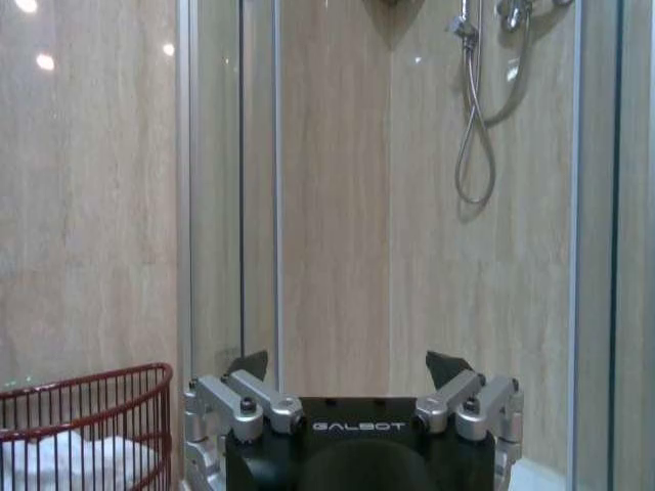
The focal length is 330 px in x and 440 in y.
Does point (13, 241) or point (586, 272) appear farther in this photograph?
point (13, 241)

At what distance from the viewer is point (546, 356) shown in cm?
96.9

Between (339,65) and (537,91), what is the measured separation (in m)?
0.663

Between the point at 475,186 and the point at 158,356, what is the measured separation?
1.048 meters

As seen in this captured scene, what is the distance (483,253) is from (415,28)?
2.357 ft

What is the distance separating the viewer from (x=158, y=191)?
2.872ft

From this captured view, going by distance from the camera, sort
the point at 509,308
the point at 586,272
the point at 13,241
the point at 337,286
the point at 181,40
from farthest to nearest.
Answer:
the point at 337,286
the point at 509,308
the point at 181,40
the point at 13,241
the point at 586,272

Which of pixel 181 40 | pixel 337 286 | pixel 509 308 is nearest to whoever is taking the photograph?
pixel 181 40

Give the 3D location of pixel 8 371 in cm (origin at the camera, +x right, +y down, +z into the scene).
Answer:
(-69.4, 19.5, 71.3)

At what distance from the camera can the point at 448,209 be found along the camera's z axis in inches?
47.16

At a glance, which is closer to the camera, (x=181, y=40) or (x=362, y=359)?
(x=181, y=40)

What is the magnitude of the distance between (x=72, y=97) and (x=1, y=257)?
302 mm

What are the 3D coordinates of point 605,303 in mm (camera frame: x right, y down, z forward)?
(419, 60, 506)

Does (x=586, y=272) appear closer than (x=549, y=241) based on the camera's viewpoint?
Yes

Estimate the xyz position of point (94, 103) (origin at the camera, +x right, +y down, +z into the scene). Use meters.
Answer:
(-0.569, -0.265, 0.795)

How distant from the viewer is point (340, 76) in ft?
4.112

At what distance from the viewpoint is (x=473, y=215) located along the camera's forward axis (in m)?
1.130

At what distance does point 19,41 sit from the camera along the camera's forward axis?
72.2cm

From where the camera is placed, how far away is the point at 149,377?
0.855 meters

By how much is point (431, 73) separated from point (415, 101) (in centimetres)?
9.6

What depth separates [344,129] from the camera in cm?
126.2

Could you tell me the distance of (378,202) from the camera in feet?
4.452

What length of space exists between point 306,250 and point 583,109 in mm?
820
